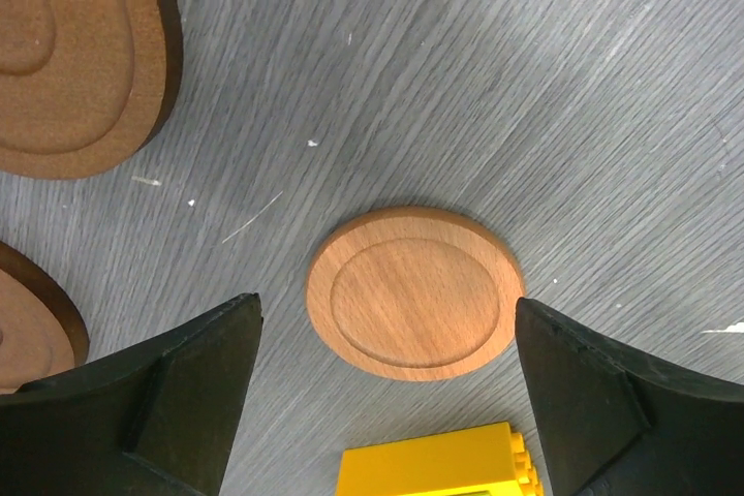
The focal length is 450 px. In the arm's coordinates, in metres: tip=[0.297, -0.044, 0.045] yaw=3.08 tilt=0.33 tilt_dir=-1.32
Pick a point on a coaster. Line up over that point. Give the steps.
Coaster: pixel (414, 279)
Going straight down, the gripper lands at: (395, 260)
Gap right in the picture ≈ 0.008 m
Gap up in the picture ≈ -0.010 m
Picture right, in the arm's axes = (cos(yaw), sin(yaw)) = (cos(3.08), sin(3.08)) = (-0.998, 0.062)
Picture up, in the arm's axes = (-sin(yaw), cos(yaw)) = (-0.062, -0.998)
Move = gap right × picture right + gap up × picture up = 0.008 × (-0.998, 0.062) + (-0.010) × (-0.062, -0.998) = (-0.007, 0.010) m
Goal = tip + move = (0.297, -0.044) + (-0.007, 0.010) = (0.290, -0.034) m
Length of the move = √((-0.007)² + 0.010²) = 0.012 m
Lined up to begin with (within 0.02 m)? 0.012 < 0.02, so yes
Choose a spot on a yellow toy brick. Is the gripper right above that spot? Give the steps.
Yellow toy brick: pixel (472, 462)
Going straight down, the gripper lands at: (395, 260)
Gap right in the picture ≈ 0.039 m
Gap up in the picture ≈ -0.113 m
Picture right, in the arm's axes = (cos(yaw), sin(yaw)) = (cos(3.08), sin(3.08)) = (-0.998, 0.062)
Picture up, in the arm's axes = (-sin(yaw), cos(yaw)) = (-0.062, -0.998)
Move = gap right × picture right + gap up × picture up = 0.039 × (-0.998, 0.062) + (-0.113) × (-0.062, -0.998) = (-0.032, 0.115) m
Goal = tip + move = (0.297, -0.044) + (-0.032, 0.115) = (0.265, 0.071) m
Length of the move = √((-0.032)² + 0.115²) = 0.119 m
Lined up (within 0.02 m)? 0.119 ≥ 0.02, so no
